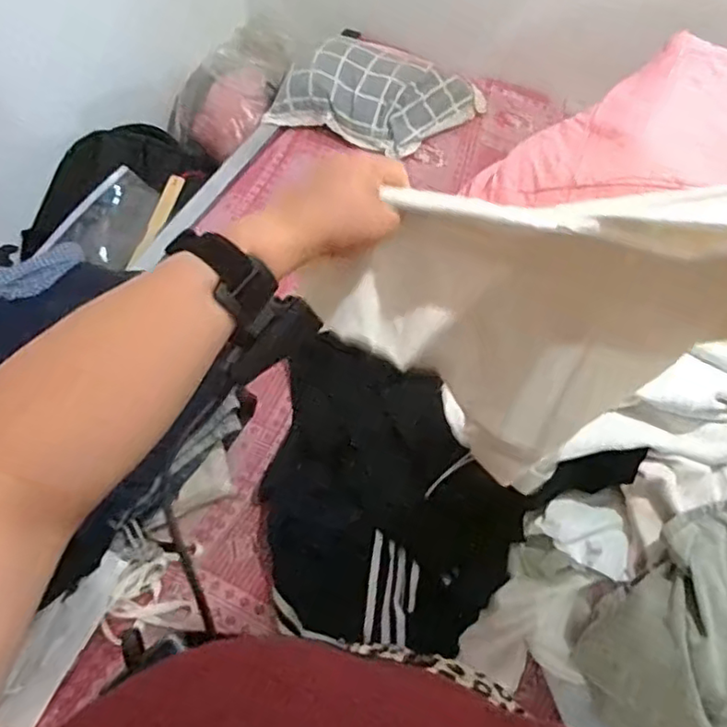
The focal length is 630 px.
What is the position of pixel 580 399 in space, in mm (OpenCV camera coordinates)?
(218, 36, 608)

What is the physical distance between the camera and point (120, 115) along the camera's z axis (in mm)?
1557

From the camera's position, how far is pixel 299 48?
1.773 meters

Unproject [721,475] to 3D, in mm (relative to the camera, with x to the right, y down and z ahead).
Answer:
(452, 142, 750)

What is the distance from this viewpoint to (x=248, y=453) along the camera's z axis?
1.049m

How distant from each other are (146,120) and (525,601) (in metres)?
1.451

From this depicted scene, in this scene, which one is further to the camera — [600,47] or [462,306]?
[600,47]

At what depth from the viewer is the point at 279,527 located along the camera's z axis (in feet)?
3.202

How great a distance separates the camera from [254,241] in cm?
39.5

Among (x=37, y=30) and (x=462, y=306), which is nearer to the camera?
(x=462, y=306)

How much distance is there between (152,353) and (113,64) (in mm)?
1395

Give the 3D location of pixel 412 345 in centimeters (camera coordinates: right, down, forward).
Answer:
(4.1, -1.5, 50.1)

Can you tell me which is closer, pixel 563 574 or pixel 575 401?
pixel 575 401

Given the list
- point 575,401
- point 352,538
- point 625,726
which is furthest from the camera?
point 352,538

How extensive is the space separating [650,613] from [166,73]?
1.617 meters

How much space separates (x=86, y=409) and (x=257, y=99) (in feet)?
4.501

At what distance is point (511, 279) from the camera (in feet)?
1.649

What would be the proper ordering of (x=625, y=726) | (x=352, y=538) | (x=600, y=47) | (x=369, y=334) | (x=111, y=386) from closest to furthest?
1. (x=111, y=386)
2. (x=369, y=334)
3. (x=625, y=726)
4. (x=352, y=538)
5. (x=600, y=47)

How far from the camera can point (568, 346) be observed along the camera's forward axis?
557 millimetres

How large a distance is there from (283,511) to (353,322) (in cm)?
56.6

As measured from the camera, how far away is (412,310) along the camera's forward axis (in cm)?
50.5

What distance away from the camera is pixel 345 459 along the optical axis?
0.974 meters

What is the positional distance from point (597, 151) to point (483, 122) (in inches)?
20.11
